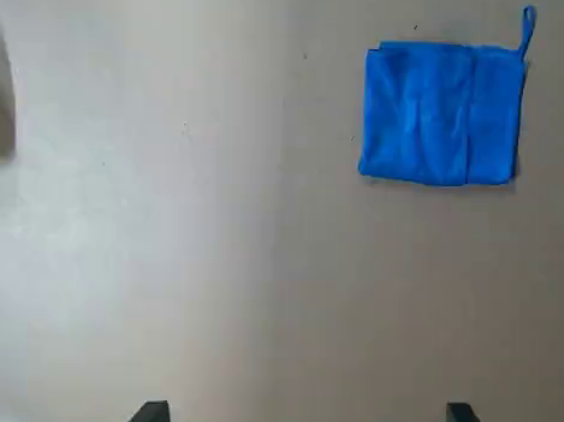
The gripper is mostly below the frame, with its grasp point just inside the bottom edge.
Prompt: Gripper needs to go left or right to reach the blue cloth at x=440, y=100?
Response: right

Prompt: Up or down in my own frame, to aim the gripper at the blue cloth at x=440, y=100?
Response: up

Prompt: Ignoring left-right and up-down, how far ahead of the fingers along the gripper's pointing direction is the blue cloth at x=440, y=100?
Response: roughly 36.6 centimetres

